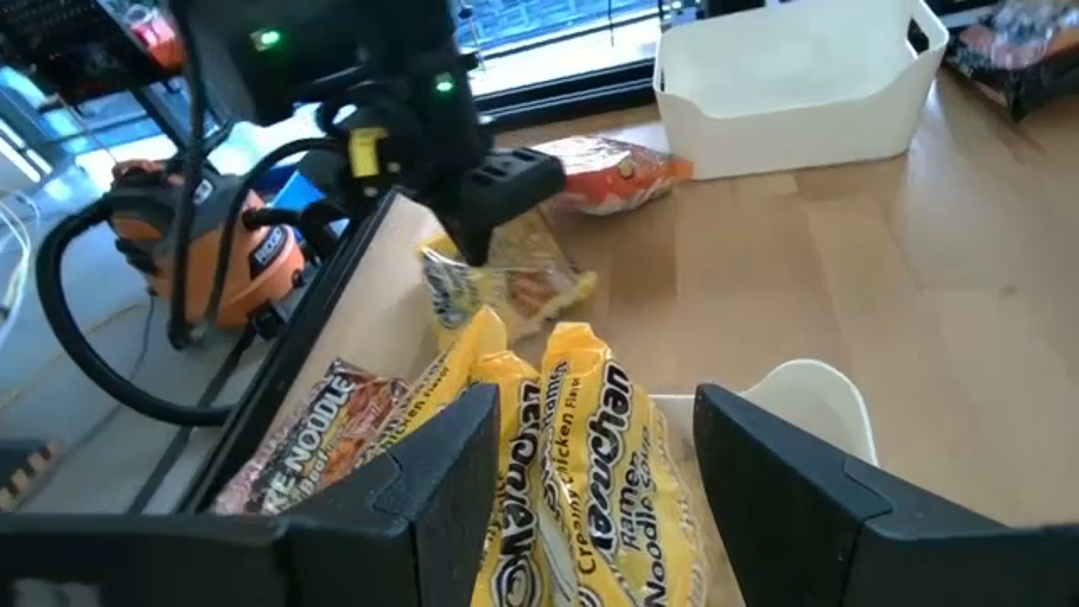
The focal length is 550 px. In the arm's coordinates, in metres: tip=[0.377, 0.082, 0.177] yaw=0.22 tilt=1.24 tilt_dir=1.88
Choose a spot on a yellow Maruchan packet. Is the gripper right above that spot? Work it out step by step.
Yellow Maruchan packet: at (619, 530)
Going straight down, the gripper lands at: (656, 594)
Offset right in the picture ≈ -0.008 m
Offset up in the picture ≈ 0.018 m
Picture right, in the arm's axes = (cos(yaw), sin(yaw)) = (cos(0.22), sin(0.22)) = (0.976, 0.218)
Picture up, in the arm's axes = (-sin(yaw), cos(yaw)) = (-0.218, 0.976)
Move = offset right * picture right + offset up * picture up = -0.008 * (0.976, 0.218) + 0.018 * (-0.218, 0.976) = (-0.012, 0.016) m
Goal = tip + move = (0.377, 0.082) + (-0.012, 0.016) = (0.365, 0.098) m
Distance to move = sqrt((-0.012)^2 + 0.016^2) = 0.02000 m
Lined up (within 0.02 m)? 0.02000 >= 0.02, so no
